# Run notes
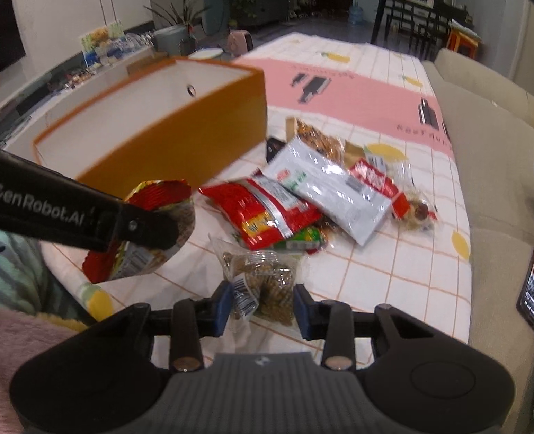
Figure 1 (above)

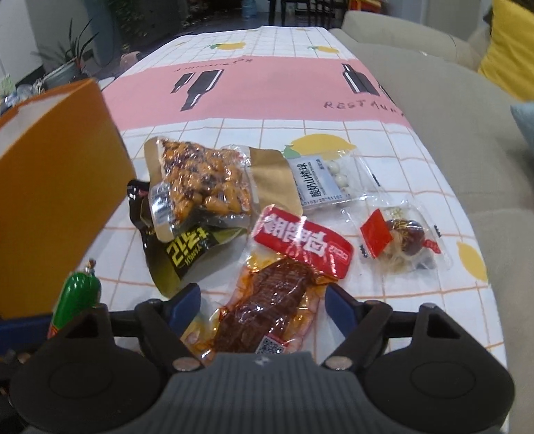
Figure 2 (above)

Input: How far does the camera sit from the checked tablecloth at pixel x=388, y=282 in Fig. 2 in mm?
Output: ~154 mm.
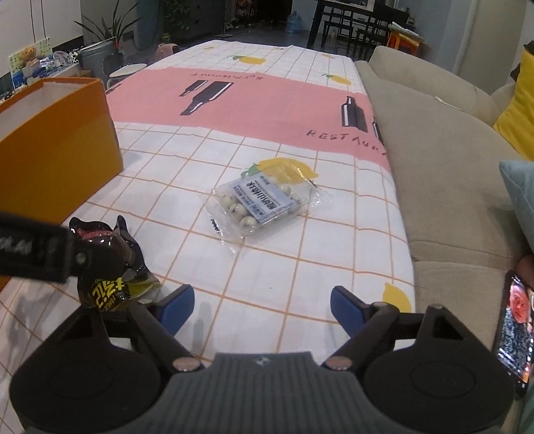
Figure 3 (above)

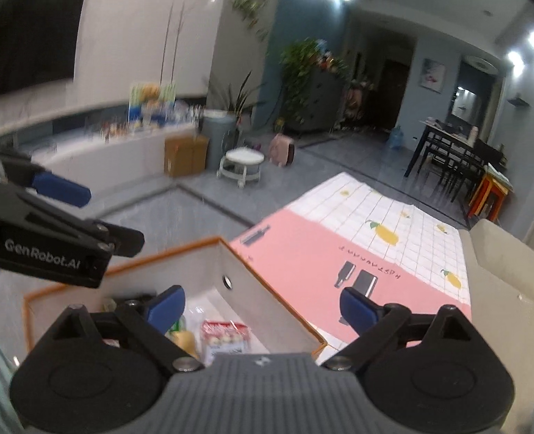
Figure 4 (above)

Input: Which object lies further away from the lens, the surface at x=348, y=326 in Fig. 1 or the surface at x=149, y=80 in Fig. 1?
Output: The surface at x=149, y=80 in Fig. 1.
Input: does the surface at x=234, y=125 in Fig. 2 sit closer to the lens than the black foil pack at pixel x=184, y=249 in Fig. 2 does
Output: No.
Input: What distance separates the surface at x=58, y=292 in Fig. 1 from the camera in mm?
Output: ~238 mm.
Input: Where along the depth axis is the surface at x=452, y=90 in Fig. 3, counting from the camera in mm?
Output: ~671 mm.
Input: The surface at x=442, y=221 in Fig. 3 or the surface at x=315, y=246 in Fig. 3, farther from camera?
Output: The surface at x=442, y=221 in Fig. 3.
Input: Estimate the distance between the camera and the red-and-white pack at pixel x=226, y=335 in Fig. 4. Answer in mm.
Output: ~303 mm.
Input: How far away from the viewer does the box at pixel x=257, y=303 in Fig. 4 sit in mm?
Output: ~307 mm.
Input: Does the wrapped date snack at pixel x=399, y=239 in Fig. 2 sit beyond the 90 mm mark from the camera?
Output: Yes.
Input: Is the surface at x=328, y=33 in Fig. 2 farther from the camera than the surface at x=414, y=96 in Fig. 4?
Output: No.
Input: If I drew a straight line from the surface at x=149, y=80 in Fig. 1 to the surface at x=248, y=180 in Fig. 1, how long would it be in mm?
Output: ~279 mm.
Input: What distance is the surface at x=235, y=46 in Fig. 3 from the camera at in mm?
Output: ~731 mm.
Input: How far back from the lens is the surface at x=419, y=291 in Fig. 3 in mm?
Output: ~198 mm.
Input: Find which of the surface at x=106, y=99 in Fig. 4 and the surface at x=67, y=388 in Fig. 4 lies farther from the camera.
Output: The surface at x=106, y=99 in Fig. 4.
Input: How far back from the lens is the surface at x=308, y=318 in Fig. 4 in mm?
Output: ~385 mm.
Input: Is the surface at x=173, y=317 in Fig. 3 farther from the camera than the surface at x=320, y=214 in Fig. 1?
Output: No.
